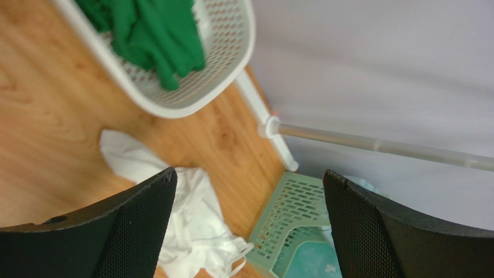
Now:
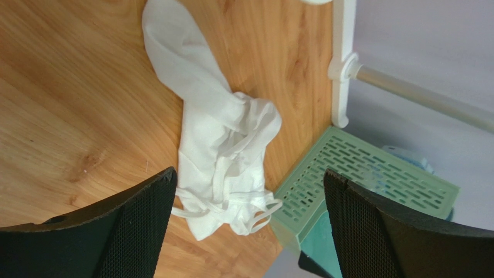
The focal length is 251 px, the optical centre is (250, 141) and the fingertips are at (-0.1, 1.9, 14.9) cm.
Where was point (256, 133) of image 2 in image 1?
[192, 192]
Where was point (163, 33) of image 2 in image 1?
[111, 150]
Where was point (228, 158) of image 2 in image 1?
[177, 213]
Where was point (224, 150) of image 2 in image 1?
[174, 208]
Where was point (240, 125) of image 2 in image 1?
[181, 189]
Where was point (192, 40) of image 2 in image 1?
[131, 147]
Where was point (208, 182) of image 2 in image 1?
[170, 234]
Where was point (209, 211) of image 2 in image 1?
[177, 256]
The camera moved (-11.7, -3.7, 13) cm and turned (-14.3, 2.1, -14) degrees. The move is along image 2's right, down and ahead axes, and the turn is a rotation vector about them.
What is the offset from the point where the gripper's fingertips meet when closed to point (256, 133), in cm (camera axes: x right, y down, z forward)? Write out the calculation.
Match in image 1: (192, 192)
Lens distortion: small
With the camera's turn undone = (192, 192) rotated by (14.3, -2.1, 14) degrees = (180, 113)
Disparity in x = 180 - 256 = -76 px
Pixels from centre = 180 - 250 = -70 px
Depth = (focal length * move right - pixels from centre * move ahead) / disparity = (251 * (-11.7) - (-70) * 13) / (-76) = (-2936.7 - (-910)) / (-76) = -2026.7 / (-76) = 26.7 cm
Right of the camera = (x - centre x) * depth / focal length = (256 - 250) * 26.7 / 251 = 0.6 cm
Down from the camera = (y - centre y) * depth / focal length = (133 - 141) * 26.7 / 251 = -0.9 cm
From the fingertips = (right, down, depth) - fingertips = (0.6, -0.9, 26.7) - (-0.1, 1.9, 14.9) = (0.7, -2.8, 11.8) cm
Between the fingers? no
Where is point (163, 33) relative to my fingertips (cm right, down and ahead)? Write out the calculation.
Match in image 1: (111, 150)
Lens distortion: small
With the camera's turn undone = (111, 150) rotated by (14.3, -2.1, 14) degrees = (103, 49)
Disparity in x = 103 - 163 = -60 px
Pixels from centre = 103 - 250 = -147 px
Depth = (focal length * move right - pixels from centre * move ahead) / disparity = (251 * (-11.7) - (-147) * 13) / (-60) = (-2936.7 - (-1911)) / (-60) = -1025.7 / (-60) = 17.1 cm
Right of the camera = (x - centre x) * depth / focal length = (163 - 250) * 17.1 / 251 = -5.9 cm
Down from the camera = (y - centre y) * depth / focal length = (33 - 141) * 17.1 / 251 = -7.4 cm
From the fingertips = (right, down, depth) - fingertips = (-5.9, -7.4, 17.1) - (-0.1, 1.9, 14.9) = (-5.8, -9.3, 2.2) cm
Between the fingers? no
